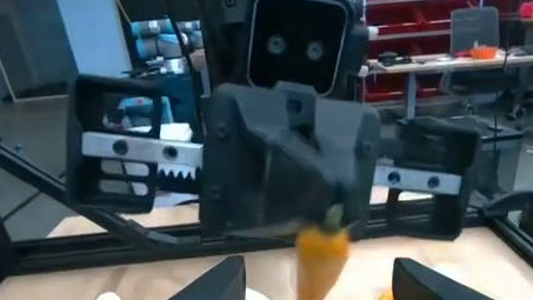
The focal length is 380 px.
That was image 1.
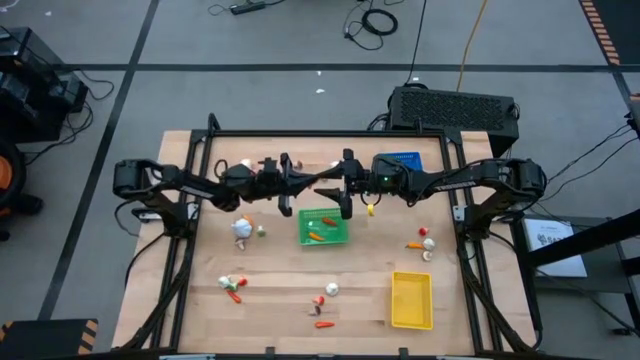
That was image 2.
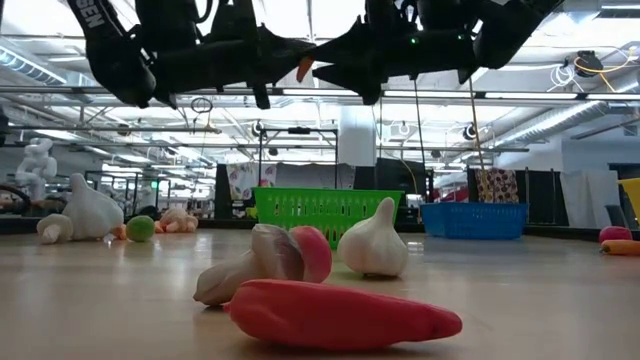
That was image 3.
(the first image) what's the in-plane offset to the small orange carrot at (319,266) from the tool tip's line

0.2 cm left and 0.2 cm up.

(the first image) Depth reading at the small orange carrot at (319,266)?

About 10.8 cm.

